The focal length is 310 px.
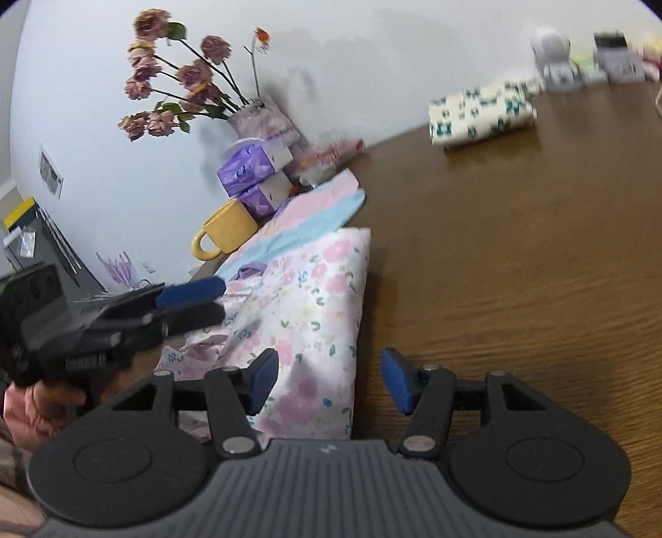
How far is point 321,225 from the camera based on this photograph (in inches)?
16.24

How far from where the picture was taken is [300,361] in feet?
0.522

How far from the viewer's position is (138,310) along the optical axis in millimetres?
220

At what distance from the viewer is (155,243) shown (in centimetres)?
135.1

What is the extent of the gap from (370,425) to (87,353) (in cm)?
16.8

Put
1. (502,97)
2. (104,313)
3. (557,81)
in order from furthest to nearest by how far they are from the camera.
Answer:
(557,81), (502,97), (104,313)

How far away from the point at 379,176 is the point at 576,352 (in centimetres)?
41.1

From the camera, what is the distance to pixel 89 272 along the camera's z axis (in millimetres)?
2026

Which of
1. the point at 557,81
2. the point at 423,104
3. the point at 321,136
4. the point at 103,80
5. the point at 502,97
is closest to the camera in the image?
the point at 502,97

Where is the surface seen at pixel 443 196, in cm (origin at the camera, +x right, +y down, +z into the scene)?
(12.2, -9.3, 31.5)

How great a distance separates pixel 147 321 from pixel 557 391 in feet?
0.751

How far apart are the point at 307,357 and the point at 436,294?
107 mm

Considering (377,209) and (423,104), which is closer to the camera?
(377,209)

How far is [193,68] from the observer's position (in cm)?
48.6

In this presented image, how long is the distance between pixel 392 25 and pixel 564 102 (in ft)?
1.243

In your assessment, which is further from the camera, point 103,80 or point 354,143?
point 103,80

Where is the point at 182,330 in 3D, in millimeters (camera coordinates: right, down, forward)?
(-91, 30, 172)

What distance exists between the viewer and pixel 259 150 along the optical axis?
0.561m

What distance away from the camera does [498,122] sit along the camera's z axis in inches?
12.93

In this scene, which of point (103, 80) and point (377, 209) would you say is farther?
point (103, 80)

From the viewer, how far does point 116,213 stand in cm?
132.8

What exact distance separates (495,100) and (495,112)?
28 millimetres

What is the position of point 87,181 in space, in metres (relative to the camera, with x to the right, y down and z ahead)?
(-1.349, -0.550, 1.247)
